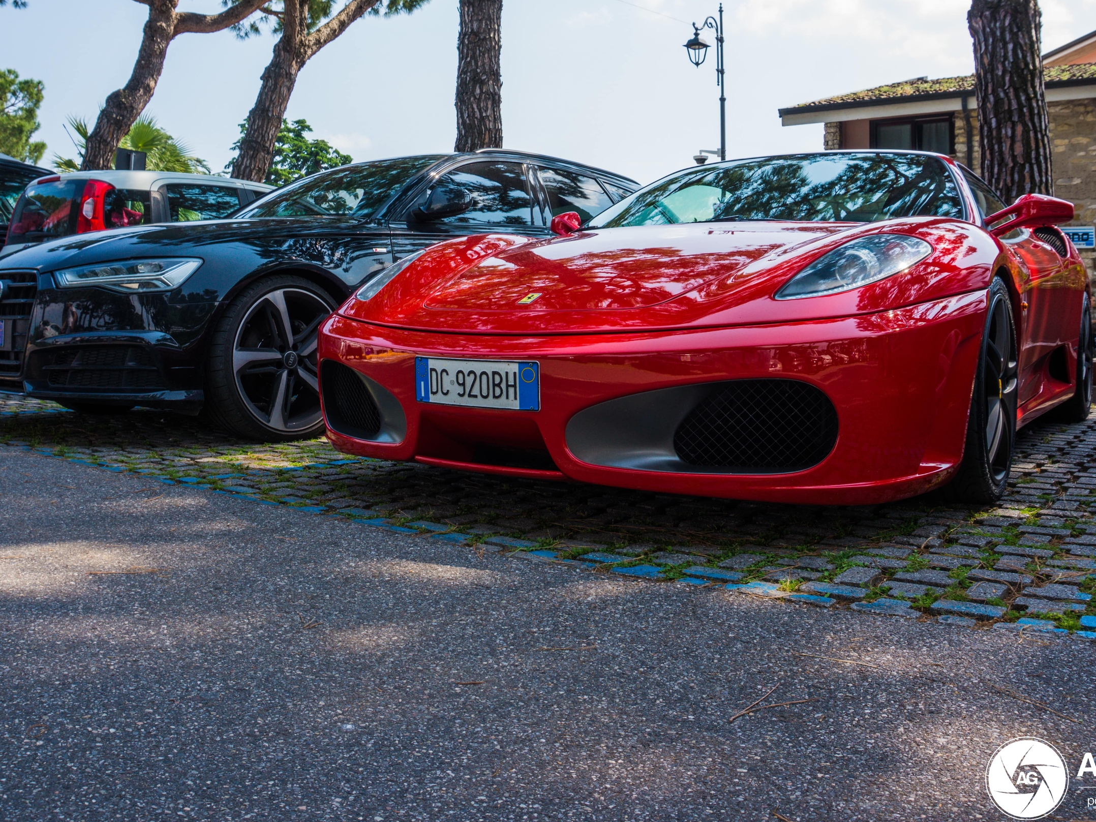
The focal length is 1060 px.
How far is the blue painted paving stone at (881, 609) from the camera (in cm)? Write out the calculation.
Opposite edges: (851, 604), (920, 613)
Real size ≈ 14.7 cm
Apparent size = √((920 − 851)² + (613 − 604)²) = 70 px
Distance from the camera = focal length × real size ÷ apparent size = 1060 × 14.7 ÷ 70 = 222.6 cm
